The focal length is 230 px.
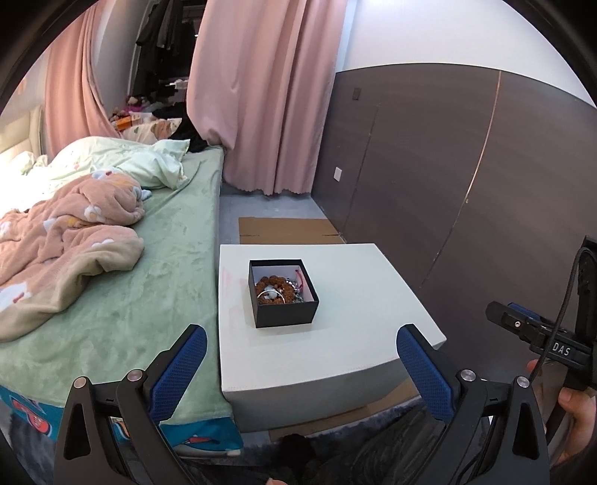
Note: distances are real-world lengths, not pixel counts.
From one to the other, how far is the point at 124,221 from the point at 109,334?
32.0 centimetres

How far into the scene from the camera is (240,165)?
66.07 inches

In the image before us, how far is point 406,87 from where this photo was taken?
0.805 meters

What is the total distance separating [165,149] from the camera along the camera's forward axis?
0.974m

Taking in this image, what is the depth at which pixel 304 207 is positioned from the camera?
1891mm

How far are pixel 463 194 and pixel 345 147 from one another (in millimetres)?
999

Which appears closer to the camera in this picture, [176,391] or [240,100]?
[176,391]

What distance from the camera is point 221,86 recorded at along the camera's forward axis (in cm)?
119.9

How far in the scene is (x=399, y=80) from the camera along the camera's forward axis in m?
0.834

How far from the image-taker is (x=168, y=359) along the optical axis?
0.075 meters

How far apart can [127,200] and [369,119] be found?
130.0 centimetres

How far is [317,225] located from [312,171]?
544 mm

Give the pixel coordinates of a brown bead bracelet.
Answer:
[269,286]

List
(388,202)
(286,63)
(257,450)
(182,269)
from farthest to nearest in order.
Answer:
(286,63)
(388,202)
(257,450)
(182,269)

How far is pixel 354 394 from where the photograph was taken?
0.433 metres

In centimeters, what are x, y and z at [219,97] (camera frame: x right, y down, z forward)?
(-56.9, -113.8, 124.0)

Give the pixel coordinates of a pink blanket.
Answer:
(63,238)

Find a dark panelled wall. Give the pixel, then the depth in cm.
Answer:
[447,179], 71.5 cm

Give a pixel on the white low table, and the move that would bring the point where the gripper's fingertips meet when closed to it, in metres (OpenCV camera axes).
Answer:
(358,305), offset (0.120, 0.062, 0.332)

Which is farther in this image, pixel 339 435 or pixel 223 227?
pixel 223 227

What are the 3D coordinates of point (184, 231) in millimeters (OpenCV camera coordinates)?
(-316, -76, 569)

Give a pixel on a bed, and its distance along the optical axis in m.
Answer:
(149, 269), 0.425 m
